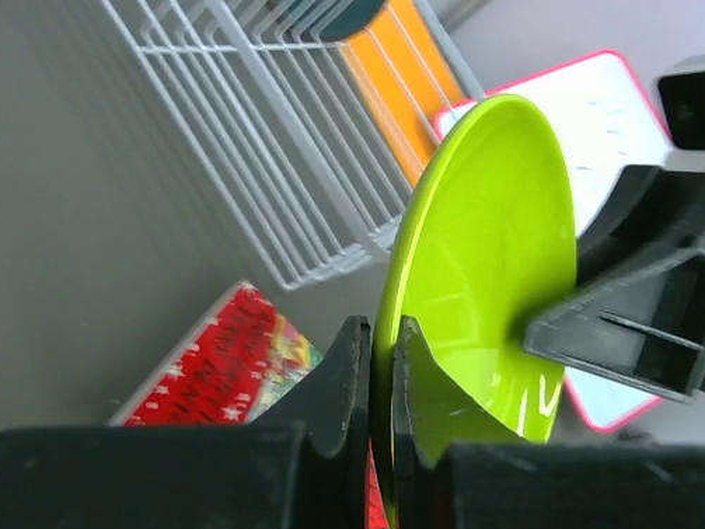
the point at 100,183 vs the point at 494,351 closest: the point at 494,351
the point at 198,345 vs the point at 526,390 closest: the point at 526,390
the point at 83,368 vs the point at 21,83 closest: the point at 83,368
the point at 51,177 range from camera: 32cm
est. distance the point at 100,183 to the point at 526,390: 28cm
